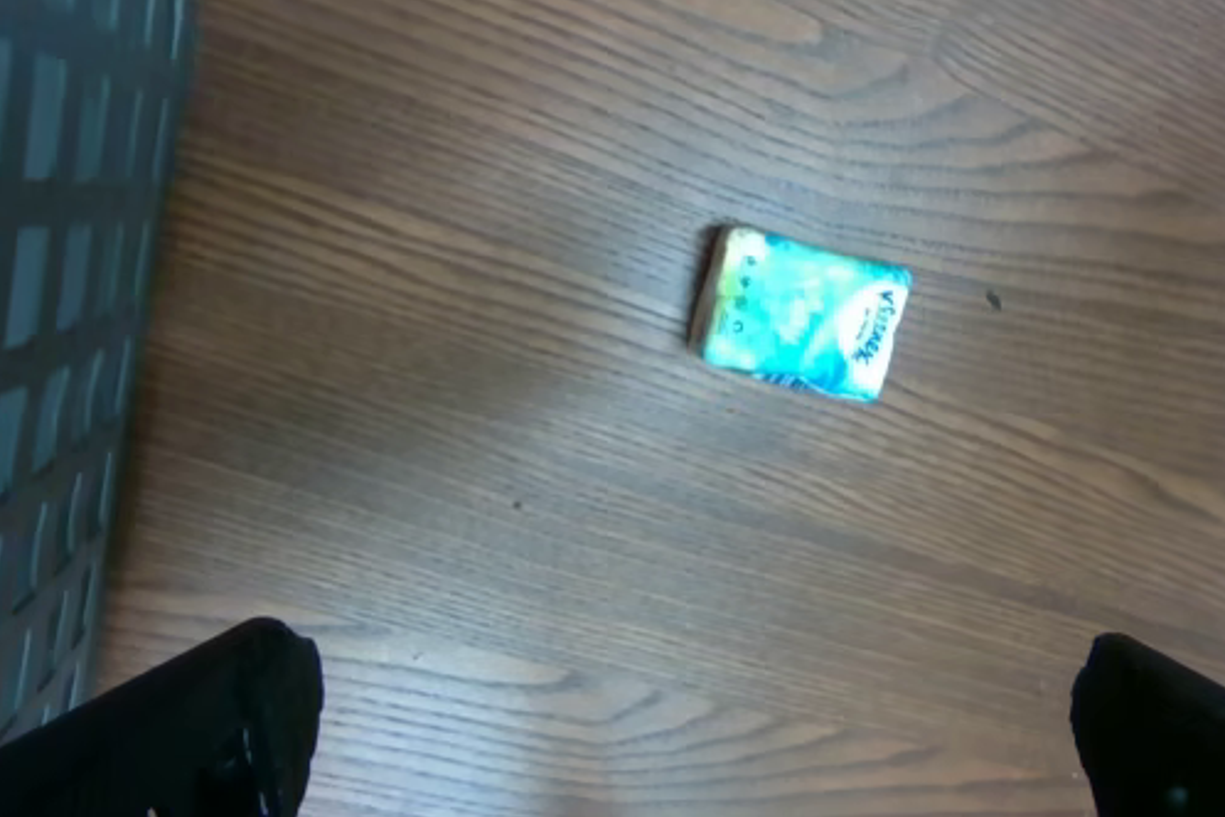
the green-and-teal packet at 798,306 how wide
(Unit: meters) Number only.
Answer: 0.051
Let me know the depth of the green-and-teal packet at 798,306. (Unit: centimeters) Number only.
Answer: 29.8
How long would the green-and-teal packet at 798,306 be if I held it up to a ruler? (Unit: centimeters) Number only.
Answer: 7.5
